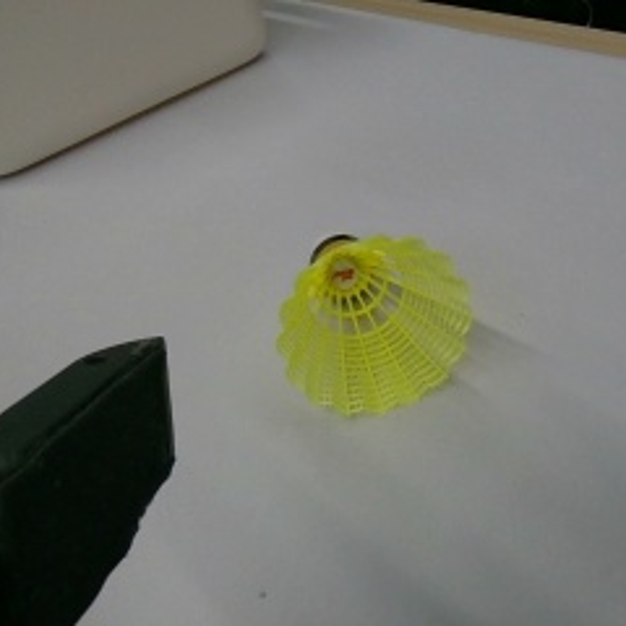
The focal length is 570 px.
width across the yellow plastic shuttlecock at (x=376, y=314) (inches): 2.5
